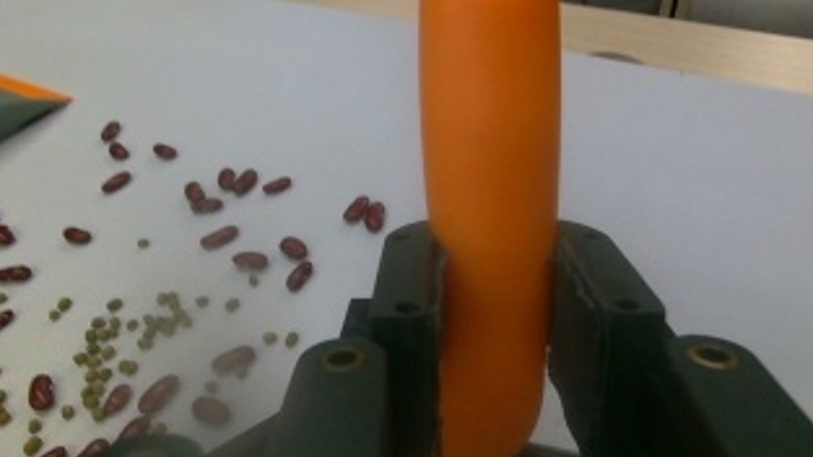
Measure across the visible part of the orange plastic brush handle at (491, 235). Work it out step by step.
True size: about 1.9 cm
Edge pixels: (434, 232), (554, 239)
Size in pixels = sqrt((554 - 434)^2 + (239 - 232)^2) = 120 px
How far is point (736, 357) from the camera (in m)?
0.069
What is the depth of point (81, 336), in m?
0.230
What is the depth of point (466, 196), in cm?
8.4
